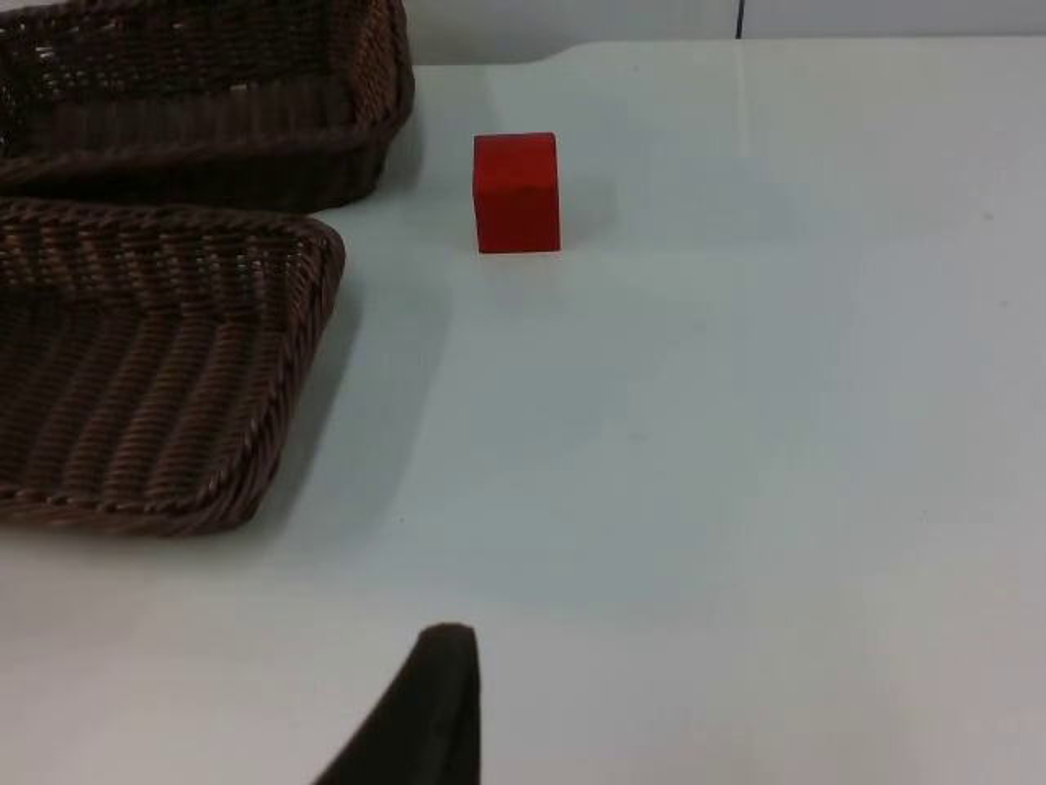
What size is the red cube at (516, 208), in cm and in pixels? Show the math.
Physical size ≈ 6.8 cm
Opposite edges: (516, 133), (516, 252)
Apparent size = 252 − 133 = 119 px
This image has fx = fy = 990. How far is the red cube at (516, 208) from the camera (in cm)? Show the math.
Distance = focal length × physical size / apparent size = 990 × 6.8 / 119 = 56.6 cm
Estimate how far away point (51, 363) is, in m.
0.534
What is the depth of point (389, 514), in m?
0.477
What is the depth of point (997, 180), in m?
0.609
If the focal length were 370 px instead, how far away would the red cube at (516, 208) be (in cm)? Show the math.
Distance = focal length × physical size / apparent size = 370 × 6.8 / 119 = 21.1 cm
